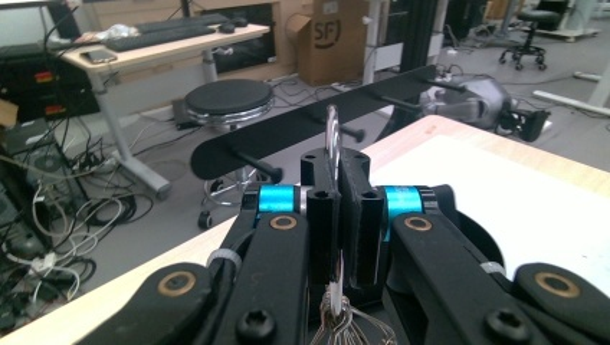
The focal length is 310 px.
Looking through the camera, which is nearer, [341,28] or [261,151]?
[261,151]

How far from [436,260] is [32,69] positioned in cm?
265.6

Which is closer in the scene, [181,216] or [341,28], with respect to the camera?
[181,216]

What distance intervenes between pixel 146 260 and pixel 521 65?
3539 mm

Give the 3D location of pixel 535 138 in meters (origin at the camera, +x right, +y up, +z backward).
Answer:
(1.284, 0.179, -1.709)

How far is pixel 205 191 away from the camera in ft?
4.679

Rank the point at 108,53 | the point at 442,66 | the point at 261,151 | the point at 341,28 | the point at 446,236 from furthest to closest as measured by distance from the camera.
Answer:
the point at 442,66, the point at 341,28, the point at 108,53, the point at 261,151, the point at 446,236

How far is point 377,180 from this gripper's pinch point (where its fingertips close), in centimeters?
36.3

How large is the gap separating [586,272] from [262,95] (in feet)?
3.099

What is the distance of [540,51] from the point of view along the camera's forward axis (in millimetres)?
2951

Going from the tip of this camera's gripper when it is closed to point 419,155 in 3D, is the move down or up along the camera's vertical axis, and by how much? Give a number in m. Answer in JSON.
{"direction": "up", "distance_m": 0.032}

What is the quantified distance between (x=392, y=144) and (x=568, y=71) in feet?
10.818

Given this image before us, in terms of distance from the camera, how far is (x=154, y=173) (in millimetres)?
1515

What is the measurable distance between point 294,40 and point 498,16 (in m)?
2.689

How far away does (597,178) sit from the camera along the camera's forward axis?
1.536 feet

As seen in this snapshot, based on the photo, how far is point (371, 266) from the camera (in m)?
0.086

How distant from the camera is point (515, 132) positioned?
5.760 feet

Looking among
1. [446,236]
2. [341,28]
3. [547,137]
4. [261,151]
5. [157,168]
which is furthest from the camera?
[341,28]

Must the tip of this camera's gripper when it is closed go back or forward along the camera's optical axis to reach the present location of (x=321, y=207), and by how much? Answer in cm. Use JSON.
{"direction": "back", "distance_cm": 2.9}

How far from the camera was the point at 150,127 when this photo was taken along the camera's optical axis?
2.089 metres

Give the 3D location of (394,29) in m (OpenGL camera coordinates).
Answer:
(0.648, 1.008, -2.205)

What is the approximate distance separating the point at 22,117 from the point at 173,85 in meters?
1.222

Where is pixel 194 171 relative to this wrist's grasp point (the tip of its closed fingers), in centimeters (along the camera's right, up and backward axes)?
(-7.0, 0.6, -5.9)

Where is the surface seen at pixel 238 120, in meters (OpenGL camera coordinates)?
(-0.213, 0.166, -1.010)

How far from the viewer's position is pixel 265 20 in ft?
8.188

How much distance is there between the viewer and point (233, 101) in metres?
1.039
